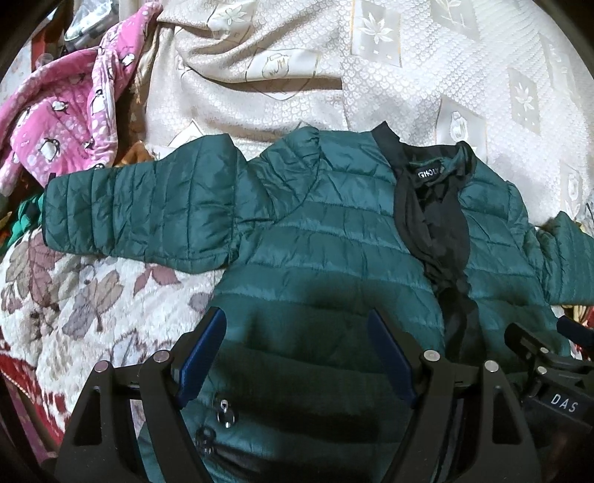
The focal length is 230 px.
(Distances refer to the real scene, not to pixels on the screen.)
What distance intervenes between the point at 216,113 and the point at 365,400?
41.3 centimetres

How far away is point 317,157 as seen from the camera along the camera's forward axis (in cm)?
28.9

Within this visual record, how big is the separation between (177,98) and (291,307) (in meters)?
0.453

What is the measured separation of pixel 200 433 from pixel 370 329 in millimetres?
129

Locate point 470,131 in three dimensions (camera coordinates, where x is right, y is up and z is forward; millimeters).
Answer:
(290, 198, 263)

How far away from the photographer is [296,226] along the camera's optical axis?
9.89 inches

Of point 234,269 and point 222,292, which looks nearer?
point 222,292

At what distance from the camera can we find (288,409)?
124mm

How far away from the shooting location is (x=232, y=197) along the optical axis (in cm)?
24.0

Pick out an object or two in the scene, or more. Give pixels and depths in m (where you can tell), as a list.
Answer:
- cream patterned bedcover (408, 74): 0.236 m
- floral blanket (74, 297)
- pink penguin-print garment (63, 122)
- dark green quilted jacket (334, 230): 0.252 m

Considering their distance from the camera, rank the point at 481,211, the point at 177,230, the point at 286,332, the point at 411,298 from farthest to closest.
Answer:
1. the point at 481,211
2. the point at 177,230
3. the point at 411,298
4. the point at 286,332

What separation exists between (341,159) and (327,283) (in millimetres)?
173

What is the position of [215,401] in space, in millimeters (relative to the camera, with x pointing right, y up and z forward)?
(-56, -103, 123)

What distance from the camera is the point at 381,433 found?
10.5 centimetres

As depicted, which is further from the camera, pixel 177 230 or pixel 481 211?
pixel 481 211

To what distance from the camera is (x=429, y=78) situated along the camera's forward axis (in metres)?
0.233

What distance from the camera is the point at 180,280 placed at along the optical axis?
9.38 inches

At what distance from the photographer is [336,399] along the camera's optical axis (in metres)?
0.128
